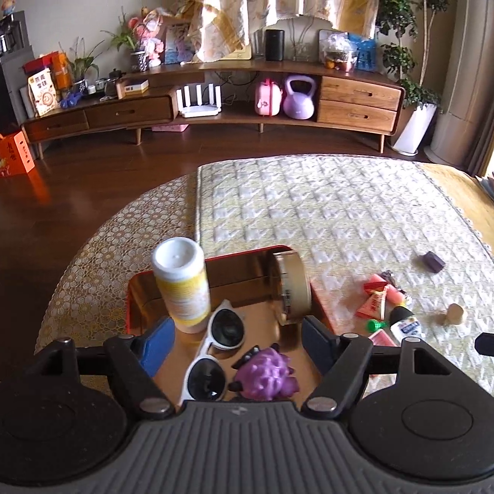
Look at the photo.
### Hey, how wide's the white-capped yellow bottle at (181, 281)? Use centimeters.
The width of the white-capped yellow bottle at (181, 281) is 4.4 centimeters.

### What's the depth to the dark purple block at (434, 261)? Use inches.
From where the picture was taken, the dark purple block at (434, 261) is about 13.8 inches away.

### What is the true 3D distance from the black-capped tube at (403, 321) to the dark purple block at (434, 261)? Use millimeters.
The vector from the black-capped tube at (403, 321) to the dark purple block at (434, 261) has a length of 134 millimeters.

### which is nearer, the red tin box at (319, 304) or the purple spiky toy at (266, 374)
In the depth comparison of the red tin box at (319, 304) and the purple spiky toy at (266, 374), the closer one is the purple spiky toy.

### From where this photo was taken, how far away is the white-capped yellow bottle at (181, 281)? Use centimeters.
The distance between the lens and the white-capped yellow bottle at (181, 281) is 22.8 centimeters.

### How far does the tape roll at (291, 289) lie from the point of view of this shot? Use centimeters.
From the lens, the tape roll at (291, 289) is about 25.2 centimeters away.

